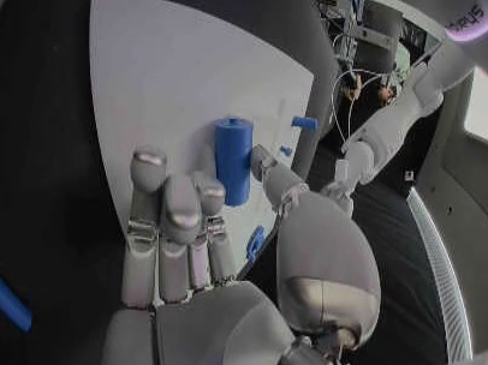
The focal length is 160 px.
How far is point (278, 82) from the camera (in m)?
0.195
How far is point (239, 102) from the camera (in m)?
0.155
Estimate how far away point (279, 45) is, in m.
0.170
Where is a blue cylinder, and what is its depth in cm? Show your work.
Pixel: (233, 136)
Edges: (215, 162), (249, 162)
Size in pixels = 249 - 215 = 34 px
Actual size: about 3.1 cm
Distance from the camera = focal length * actual size / size in pixels = 160 * 3.1 / 34 = 14.6 cm
